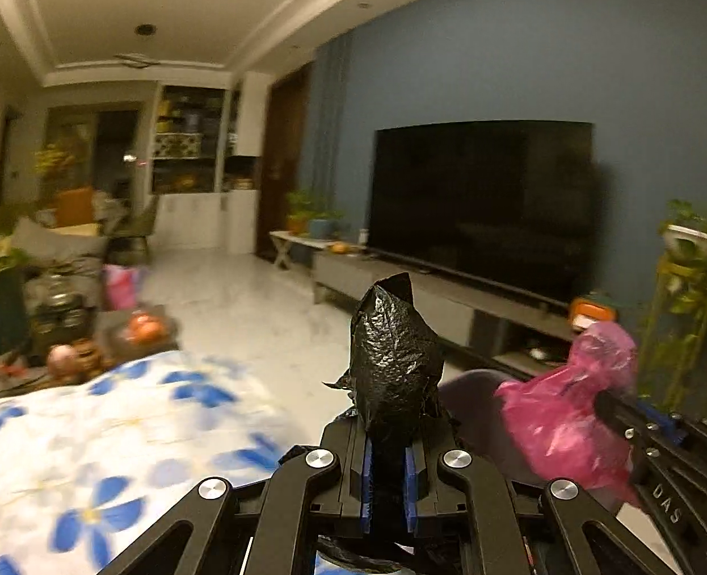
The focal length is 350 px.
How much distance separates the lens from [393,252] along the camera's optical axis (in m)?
2.21

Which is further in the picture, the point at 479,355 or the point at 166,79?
the point at 166,79

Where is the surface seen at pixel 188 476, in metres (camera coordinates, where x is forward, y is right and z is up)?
(0.229, -0.140, -0.150)

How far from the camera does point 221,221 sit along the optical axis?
4.61 meters

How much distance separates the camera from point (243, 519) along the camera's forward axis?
0.205 feet

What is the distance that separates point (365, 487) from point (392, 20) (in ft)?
10.03

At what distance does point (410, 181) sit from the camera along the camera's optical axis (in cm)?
201.4

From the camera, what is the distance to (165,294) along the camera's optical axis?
2.56m

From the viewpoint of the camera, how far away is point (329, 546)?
83mm

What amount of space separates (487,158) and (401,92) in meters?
1.03

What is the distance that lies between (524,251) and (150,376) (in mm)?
1554

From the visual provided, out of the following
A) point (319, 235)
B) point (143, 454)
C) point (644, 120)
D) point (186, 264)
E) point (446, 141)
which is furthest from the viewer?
point (186, 264)

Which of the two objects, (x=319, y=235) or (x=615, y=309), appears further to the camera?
(x=319, y=235)

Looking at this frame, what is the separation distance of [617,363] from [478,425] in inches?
10.08

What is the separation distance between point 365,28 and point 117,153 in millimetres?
3584

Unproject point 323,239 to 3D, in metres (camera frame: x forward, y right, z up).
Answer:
(2.679, -0.234, 0.374)

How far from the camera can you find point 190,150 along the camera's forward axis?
422.4 cm

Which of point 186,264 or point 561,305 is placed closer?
point 561,305

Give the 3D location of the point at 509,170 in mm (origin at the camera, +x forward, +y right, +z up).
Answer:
(1483, 738, 576)

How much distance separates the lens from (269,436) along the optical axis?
13.16 inches

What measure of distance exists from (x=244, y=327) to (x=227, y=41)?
3447 millimetres

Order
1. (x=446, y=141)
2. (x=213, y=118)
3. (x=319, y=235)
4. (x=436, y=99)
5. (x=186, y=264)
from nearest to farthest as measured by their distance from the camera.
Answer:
1. (x=446, y=141)
2. (x=436, y=99)
3. (x=319, y=235)
4. (x=186, y=264)
5. (x=213, y=118)

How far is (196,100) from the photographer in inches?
158.71
